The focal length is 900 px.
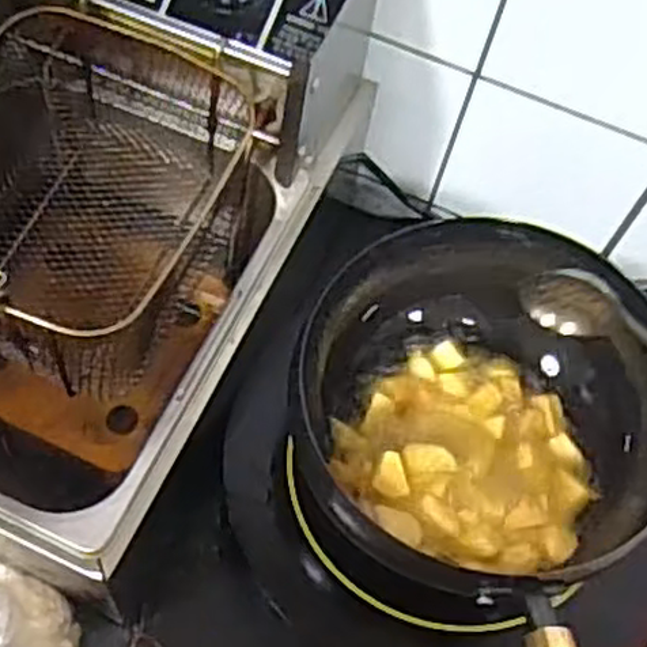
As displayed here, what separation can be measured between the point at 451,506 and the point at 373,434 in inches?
2.96

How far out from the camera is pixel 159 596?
0.706m

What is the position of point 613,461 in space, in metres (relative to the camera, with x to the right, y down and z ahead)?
(0.192, 0.095, 0.628)

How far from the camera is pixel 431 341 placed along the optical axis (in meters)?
0.693

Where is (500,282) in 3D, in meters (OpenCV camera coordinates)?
(0.114, -0.024, 0.623)

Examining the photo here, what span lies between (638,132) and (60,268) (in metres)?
0.430

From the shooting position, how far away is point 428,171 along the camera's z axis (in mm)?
801

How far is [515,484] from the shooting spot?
622 mm

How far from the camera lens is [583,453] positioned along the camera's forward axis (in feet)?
2.160

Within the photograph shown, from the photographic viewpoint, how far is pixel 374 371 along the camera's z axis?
0.670 metres

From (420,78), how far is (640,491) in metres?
0.346

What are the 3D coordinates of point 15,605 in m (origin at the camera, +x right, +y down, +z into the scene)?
(-0.221, 0.202, 0.606)

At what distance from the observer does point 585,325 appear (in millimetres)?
631

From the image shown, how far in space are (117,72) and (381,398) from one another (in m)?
0.296

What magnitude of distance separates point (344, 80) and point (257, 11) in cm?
10.4

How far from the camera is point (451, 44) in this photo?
0.704 meters

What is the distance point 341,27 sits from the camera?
0.666 m
